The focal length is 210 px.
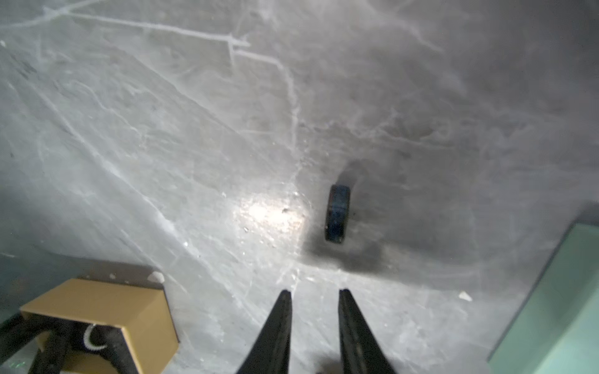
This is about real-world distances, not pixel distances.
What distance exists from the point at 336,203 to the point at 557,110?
0.277ft

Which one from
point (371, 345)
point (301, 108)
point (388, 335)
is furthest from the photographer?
point (388, 335)

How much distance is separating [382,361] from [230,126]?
0.326 feet

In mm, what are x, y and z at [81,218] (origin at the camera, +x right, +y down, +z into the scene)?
(-142, 20, 131)

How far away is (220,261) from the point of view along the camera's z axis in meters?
0.12

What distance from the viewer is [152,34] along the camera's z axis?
0.09m

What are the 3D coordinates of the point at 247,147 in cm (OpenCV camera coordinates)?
(-2.8, -1.5, 9.8)

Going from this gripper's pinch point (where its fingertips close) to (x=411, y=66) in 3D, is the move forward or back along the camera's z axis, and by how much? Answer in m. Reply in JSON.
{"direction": "back", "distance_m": 0.017}

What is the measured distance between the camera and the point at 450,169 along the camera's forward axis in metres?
0.09

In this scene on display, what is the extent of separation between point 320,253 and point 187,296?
0.307ft

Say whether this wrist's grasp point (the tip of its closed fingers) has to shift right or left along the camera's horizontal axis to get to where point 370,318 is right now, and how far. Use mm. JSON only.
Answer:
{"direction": "right", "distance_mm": 33}

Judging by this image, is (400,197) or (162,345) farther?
(162,345)

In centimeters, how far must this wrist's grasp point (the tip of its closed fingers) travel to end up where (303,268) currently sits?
1.9

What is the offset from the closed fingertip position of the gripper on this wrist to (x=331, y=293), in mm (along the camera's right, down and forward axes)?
(12, 5, 19)

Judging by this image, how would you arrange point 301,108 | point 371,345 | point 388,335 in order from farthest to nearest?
point 388,335
point 301,108
point 371,345

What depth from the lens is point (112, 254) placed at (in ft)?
0.45

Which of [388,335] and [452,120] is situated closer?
[452,120]

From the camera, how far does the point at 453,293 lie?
0.10 metres

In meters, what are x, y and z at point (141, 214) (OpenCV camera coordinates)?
(-0.097, 0.017, 0.121)

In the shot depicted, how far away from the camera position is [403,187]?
0.09 m

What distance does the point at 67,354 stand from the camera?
0.14 meters

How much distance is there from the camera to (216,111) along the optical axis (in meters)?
0.10

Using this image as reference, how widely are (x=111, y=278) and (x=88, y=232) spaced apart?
3.3 centimetres

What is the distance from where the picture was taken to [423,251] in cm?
9.8

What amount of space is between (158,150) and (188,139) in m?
0.02

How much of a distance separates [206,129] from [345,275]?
0.10 metres

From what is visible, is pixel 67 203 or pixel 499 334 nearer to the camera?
pixel 499 334
